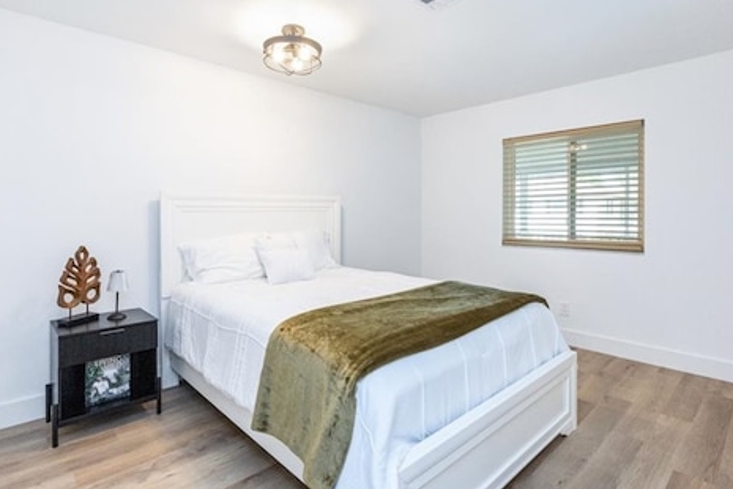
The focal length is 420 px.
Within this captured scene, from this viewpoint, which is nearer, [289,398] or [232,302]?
[289,398]

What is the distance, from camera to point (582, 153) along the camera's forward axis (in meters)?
3.81

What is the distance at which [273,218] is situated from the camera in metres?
3.52

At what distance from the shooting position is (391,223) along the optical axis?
470 cm

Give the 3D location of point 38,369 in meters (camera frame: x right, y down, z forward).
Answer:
(-1.98, 0.75, 2.45)

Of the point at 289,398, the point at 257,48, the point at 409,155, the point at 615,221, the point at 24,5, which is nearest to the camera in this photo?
the point at 289,398

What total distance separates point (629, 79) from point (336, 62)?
7.83 ft

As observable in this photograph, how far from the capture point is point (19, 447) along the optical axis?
217 centimetres

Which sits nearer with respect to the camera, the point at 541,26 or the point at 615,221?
the point at 541,26

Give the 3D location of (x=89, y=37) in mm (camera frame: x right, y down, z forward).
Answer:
(-1769, -1319, 2555)

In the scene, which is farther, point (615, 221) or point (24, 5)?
point (615, 221)

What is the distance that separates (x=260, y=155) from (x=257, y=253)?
3.00 ft

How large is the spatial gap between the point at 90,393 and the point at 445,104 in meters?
3.94

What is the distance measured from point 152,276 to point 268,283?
2.72ft

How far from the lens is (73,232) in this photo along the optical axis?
2.54 m

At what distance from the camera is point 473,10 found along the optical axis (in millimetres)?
2382

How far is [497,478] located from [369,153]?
3292 mm

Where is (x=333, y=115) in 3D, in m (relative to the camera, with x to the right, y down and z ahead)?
(-0.33, -1.26, 4.05)

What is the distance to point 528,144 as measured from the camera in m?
4.14

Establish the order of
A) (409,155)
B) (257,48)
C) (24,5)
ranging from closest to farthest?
1. (24,5)
2. (257,48)
3. (409,155)

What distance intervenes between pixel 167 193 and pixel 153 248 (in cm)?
40

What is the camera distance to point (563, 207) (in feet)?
13.0

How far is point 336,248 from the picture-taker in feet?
13.0
